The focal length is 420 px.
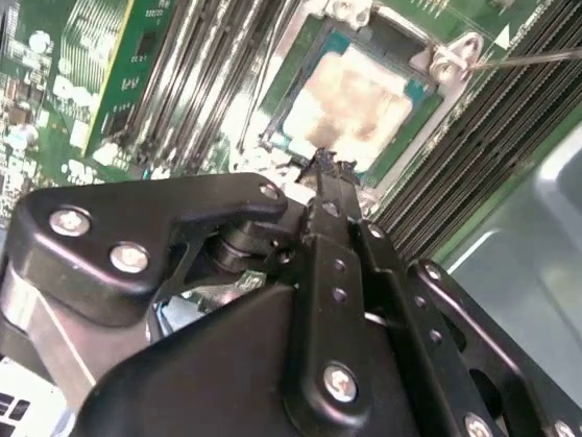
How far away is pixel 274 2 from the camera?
15.1cm

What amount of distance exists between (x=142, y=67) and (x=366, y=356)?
0.440 ft

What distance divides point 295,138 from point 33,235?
0.12 metres

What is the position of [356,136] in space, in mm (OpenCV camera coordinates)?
(27, -35, 173)

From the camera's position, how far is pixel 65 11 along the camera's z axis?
156 mm

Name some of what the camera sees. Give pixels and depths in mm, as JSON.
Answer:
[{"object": "cpu", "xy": [352, 110], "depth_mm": 167}]

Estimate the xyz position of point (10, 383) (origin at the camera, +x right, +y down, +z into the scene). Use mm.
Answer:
(-151, 89, 226)

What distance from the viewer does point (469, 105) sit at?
0.17 metres

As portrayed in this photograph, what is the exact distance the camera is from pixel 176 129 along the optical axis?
0.18 meters

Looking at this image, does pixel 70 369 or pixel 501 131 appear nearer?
pixel 70 369

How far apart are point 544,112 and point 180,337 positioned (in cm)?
17.6

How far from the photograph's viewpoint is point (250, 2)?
0.15 meters

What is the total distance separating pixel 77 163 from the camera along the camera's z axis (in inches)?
7.65

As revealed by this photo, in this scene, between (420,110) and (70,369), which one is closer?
(70,369)

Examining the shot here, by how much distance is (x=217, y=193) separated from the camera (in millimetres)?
101

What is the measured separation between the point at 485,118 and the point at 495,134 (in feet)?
0.03

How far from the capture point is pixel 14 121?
7.07 inches

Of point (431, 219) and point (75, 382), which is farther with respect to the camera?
point (431, 219)
